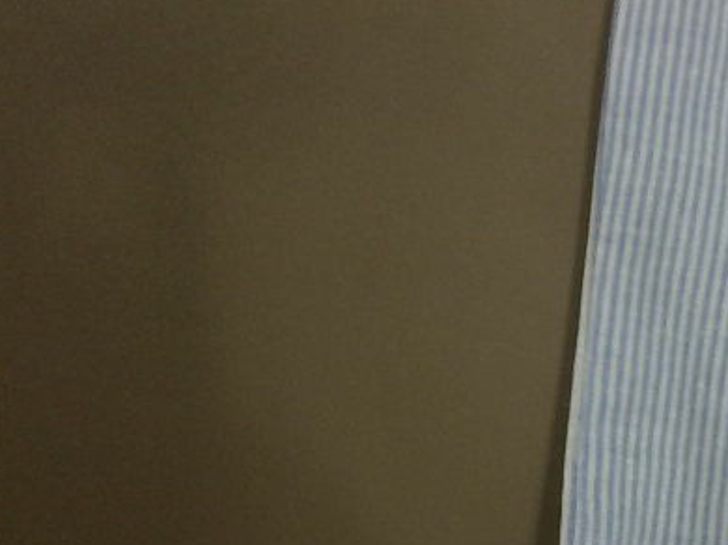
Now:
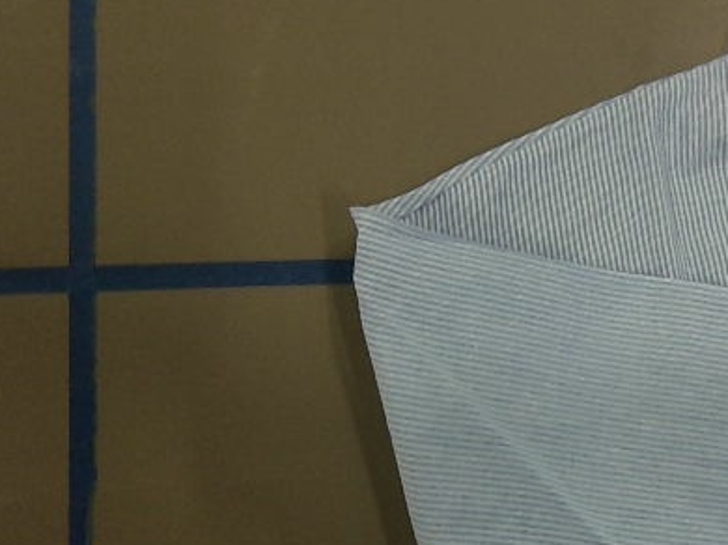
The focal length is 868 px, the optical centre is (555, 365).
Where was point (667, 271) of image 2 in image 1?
out of view
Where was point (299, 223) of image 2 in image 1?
out of view
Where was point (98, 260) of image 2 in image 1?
out of view
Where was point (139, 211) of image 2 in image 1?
out of view
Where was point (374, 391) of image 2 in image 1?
out of view
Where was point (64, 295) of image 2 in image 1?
out of view
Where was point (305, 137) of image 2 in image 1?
out of view
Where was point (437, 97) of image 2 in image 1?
out of view
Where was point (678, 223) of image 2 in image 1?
out of view
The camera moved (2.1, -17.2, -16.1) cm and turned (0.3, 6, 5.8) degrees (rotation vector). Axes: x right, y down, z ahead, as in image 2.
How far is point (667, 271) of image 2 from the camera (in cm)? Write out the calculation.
Same point in image 1: out of view, so can't triangulate
Depth by eye ≈ 35.5 cm
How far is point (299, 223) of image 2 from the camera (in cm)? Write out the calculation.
Same point in image 1: out of view, so can't triangulate
Depth by eye ≈ 34.1 cm
